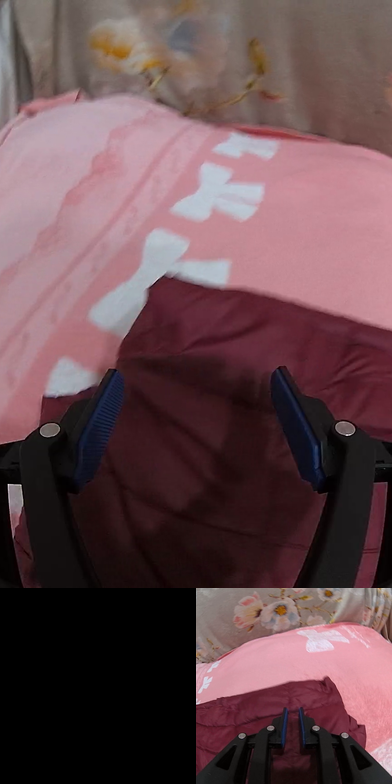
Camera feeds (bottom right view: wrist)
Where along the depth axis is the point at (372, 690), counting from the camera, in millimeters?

162 mm

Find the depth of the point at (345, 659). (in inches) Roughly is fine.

10 in

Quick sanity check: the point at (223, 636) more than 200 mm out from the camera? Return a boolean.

True

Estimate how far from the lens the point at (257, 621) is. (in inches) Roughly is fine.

15 in

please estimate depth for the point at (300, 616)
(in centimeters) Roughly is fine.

43 cm

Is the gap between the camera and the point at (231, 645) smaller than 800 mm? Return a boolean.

True

